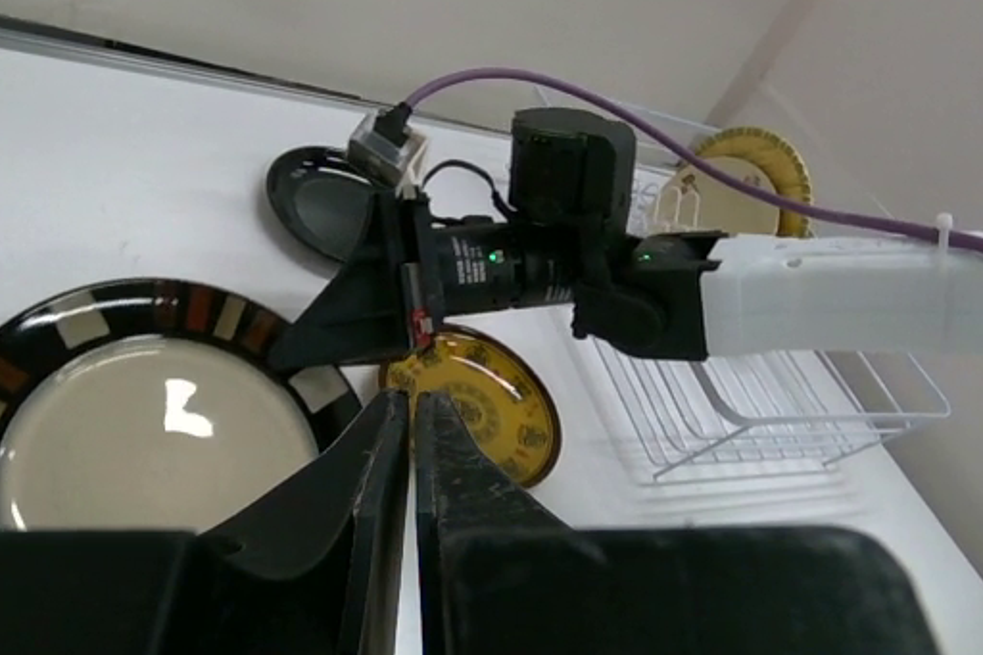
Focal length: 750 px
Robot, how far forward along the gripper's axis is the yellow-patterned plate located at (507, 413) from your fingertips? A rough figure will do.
23 centimeters.

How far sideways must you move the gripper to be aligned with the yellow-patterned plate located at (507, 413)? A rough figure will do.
Right by 6 centimeters.

